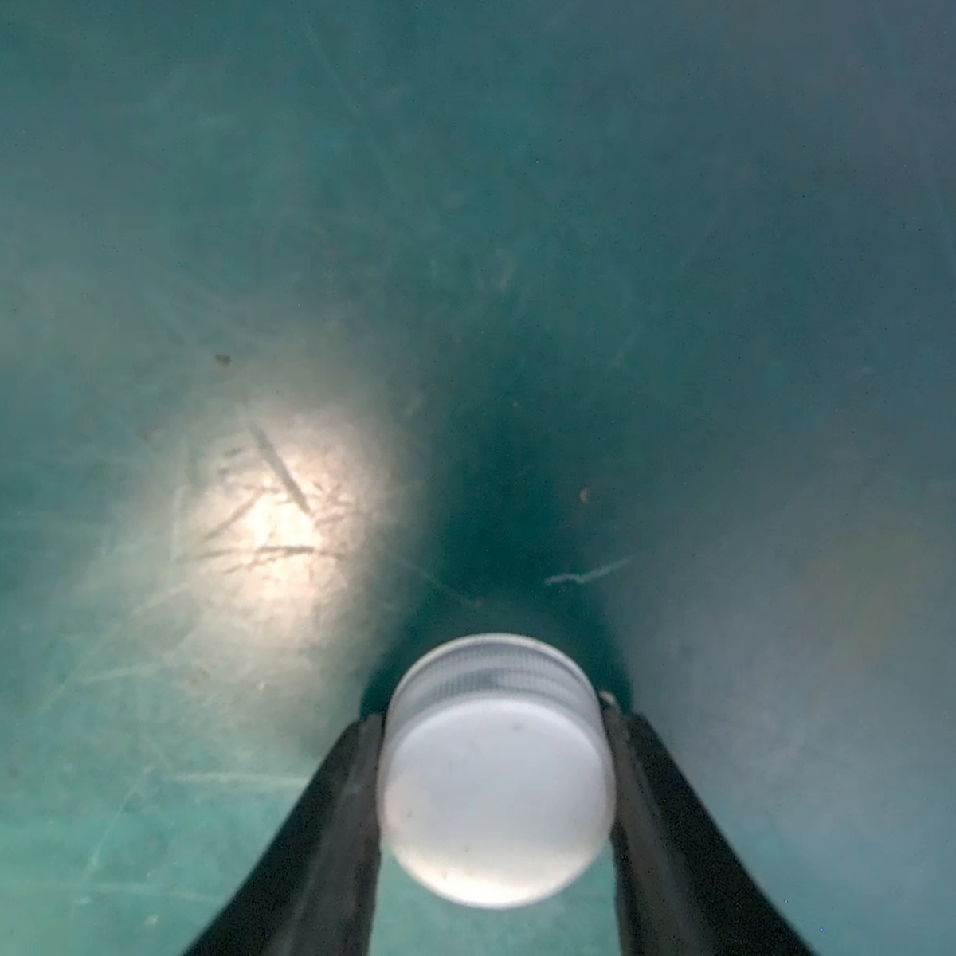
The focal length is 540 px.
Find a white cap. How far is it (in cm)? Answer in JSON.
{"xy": [494, 754], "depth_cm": 8.2}
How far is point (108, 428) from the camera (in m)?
0.081
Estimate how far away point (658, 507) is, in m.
0.086
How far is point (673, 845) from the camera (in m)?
0.066
